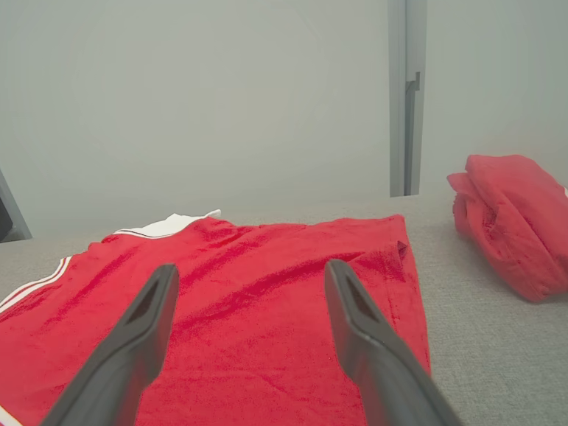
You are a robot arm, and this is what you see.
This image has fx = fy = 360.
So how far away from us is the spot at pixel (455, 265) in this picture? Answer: 355 millimetres
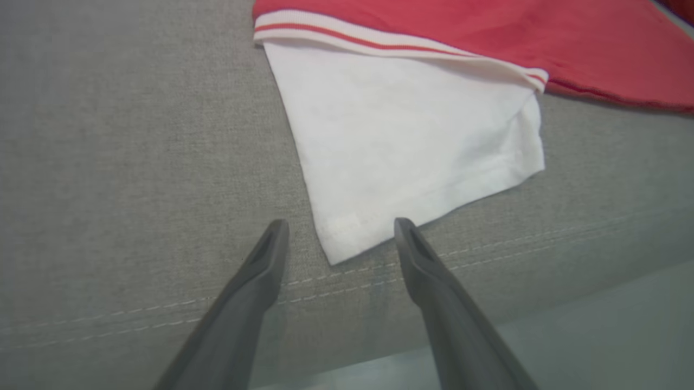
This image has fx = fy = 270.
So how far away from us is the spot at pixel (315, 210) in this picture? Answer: 112 millimetres
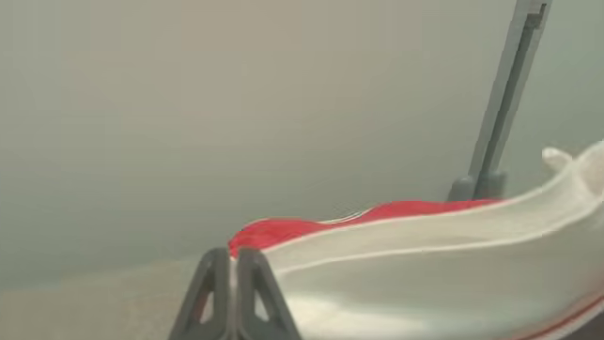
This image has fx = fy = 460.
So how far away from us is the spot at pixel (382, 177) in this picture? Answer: 632 millimetres
